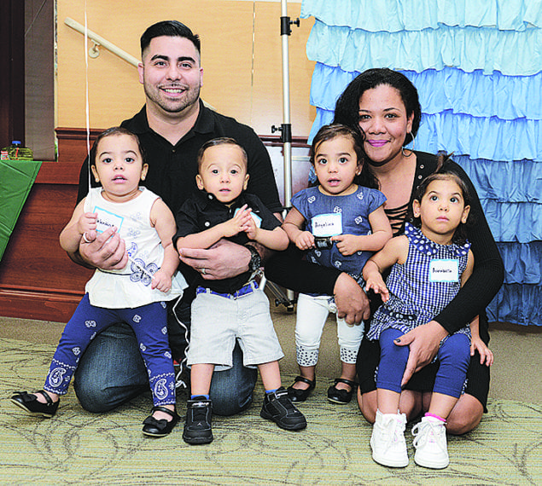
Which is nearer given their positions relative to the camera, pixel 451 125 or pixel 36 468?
pixel 36 468

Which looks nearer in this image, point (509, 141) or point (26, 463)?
point (26, 463)

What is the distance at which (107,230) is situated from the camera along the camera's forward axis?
54.0 inches

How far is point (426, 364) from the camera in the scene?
4.34 feet

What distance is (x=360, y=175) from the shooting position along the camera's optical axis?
1.62m

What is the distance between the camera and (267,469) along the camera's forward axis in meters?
1.14

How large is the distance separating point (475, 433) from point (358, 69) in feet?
5.62

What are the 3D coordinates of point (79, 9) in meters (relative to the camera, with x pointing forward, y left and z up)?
(3.08, 1.16, 1.41)

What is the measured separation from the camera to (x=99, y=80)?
3.10 metres

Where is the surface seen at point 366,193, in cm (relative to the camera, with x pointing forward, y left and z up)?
(154, -29, 15)

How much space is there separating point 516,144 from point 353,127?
1.16m

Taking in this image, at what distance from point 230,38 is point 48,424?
8.32ft

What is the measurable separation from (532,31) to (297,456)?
7.01 ft

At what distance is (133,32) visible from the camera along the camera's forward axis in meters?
3.10

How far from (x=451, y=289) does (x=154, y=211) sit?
2.81 feet

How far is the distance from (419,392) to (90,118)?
8.56ft

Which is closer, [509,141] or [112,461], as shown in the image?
[112,461]

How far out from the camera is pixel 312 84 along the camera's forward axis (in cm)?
249

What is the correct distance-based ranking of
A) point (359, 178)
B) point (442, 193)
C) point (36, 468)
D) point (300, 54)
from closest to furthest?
point (36, 468), point (442, 193), point (359, 178), point (300, 54)

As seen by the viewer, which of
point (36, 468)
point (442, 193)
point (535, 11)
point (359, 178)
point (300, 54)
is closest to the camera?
point (36, 468)

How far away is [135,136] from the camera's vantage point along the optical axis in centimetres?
144

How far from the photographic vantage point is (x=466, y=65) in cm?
235

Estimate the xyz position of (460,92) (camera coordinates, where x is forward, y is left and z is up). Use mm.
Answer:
(2387, -890, 707)
